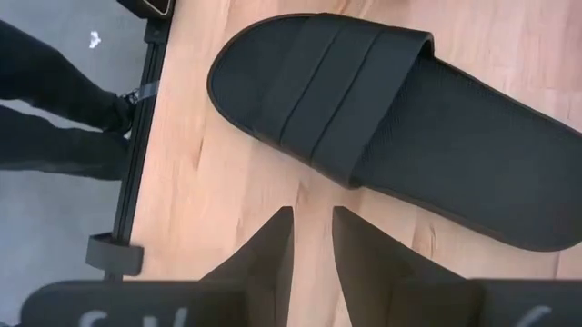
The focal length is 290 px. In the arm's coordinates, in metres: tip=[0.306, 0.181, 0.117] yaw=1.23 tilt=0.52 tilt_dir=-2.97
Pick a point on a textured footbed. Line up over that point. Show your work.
Textured footbed: pixel (467, 154)
Where the gripper would land: (345, 202)
Error right in the picture ≈ 0.083 m
Error up in the picture ≈ 0.033 m
Picture right, in the arm's axes = (cos(yaw), sin(yaw)) = (cos(1.23), sin(1.23)) = (0.334, 0.942)
Picture up, in the arm's axes = (-sin(yaw), cos(yaw)) = (-0.942, 0.334)
Move = error right · picture right + error up · picture up = 0.083 · (0.334, 0.942) + 0.033 · (-0.942, 0.334) = (-0.003, 0.089) m
Target = tip + move = (0.306, 0.181) + (-0.003, 0.089) = (0.303, 0.270) m
Length of the move = √((-0.003)² + 0.089²) = 0.089 m
Lined up already (within 0.02 m)? 0.089 ≥ 0.02, so no
